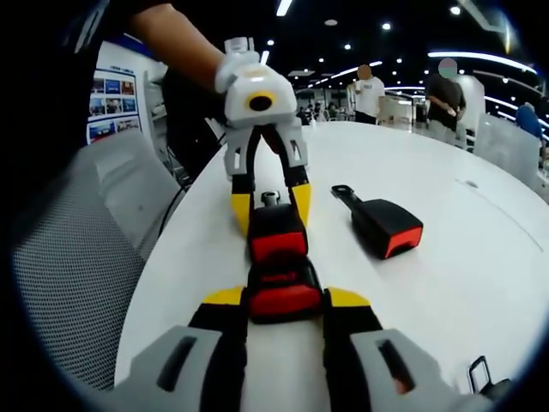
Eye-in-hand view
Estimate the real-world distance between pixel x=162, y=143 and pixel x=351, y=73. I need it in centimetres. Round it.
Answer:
597 centimetres
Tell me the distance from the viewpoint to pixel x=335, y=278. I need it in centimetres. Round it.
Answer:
I'd say 14 centimetres.
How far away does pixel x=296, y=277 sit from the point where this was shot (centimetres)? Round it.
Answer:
Roughly 11 centimetres from the viewpoint.
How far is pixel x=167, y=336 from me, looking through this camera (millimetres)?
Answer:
That's 48 millimetres.
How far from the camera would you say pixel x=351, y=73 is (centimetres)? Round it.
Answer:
The camera is 446 centimetres from pixel x=351, y=73.
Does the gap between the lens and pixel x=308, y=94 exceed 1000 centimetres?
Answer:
Nope.
